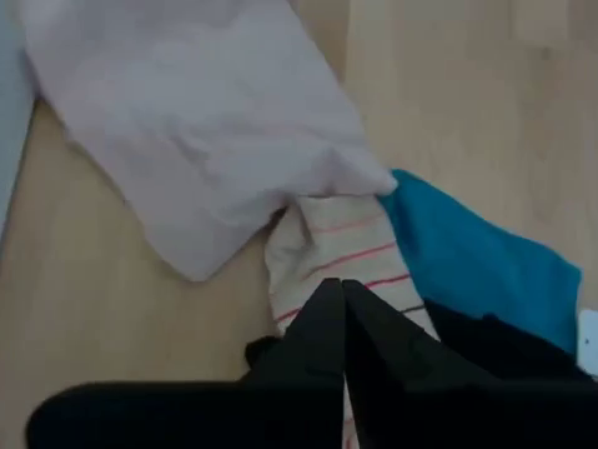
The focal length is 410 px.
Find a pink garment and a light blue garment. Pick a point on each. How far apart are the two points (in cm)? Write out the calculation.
Pink garment: at (192, 91), depth ≈ 26.3 cm
Light blue garment: at (486, 273), depth ≈ 24.3 cm
Offset across the image ≈ 21.6 cm
Depth offset = 26.3 - 24.3 = 2.0 cm
Total distance = √(offset across the image² + depth offset²) = √(21.6² + 2.0²) = 21.7 cm
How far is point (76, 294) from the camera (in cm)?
23.5
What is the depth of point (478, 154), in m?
0.274
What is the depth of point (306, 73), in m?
0.283
